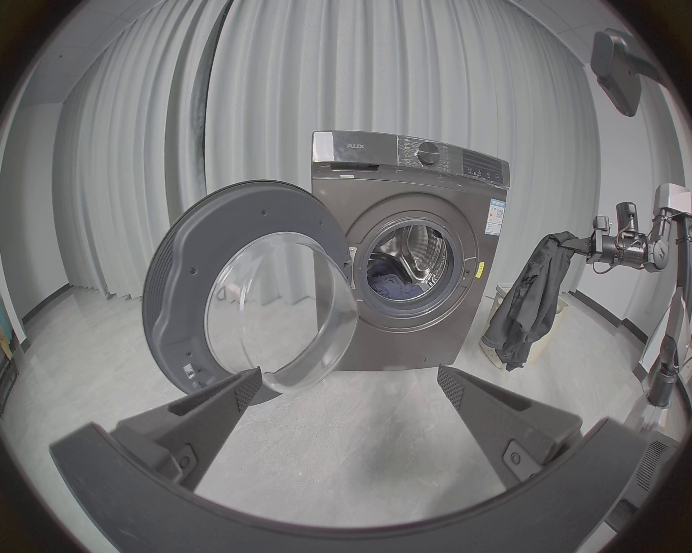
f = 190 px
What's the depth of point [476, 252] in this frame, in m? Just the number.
0.522
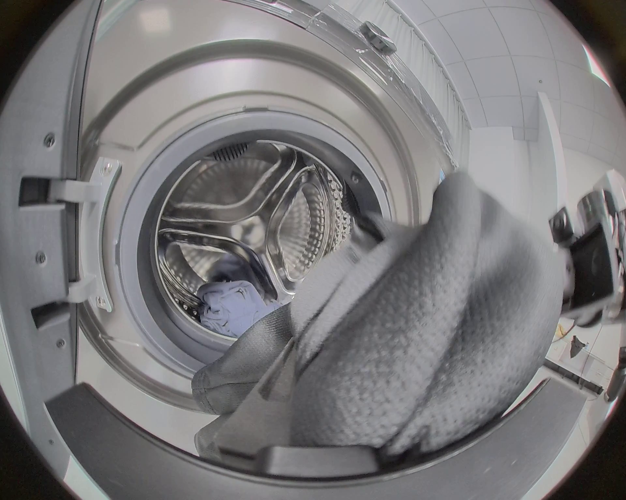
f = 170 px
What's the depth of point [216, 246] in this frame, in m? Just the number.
0.389
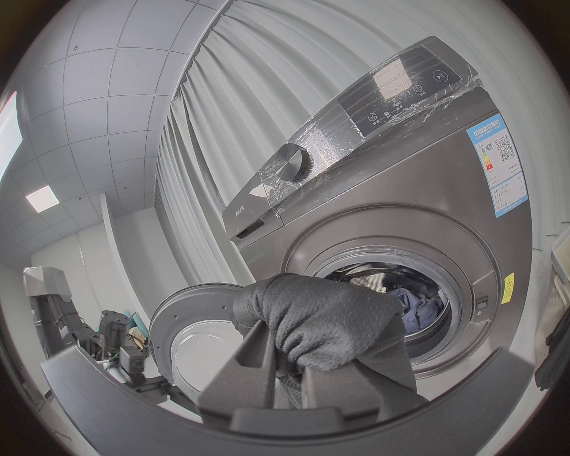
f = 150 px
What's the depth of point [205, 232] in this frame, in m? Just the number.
1.354
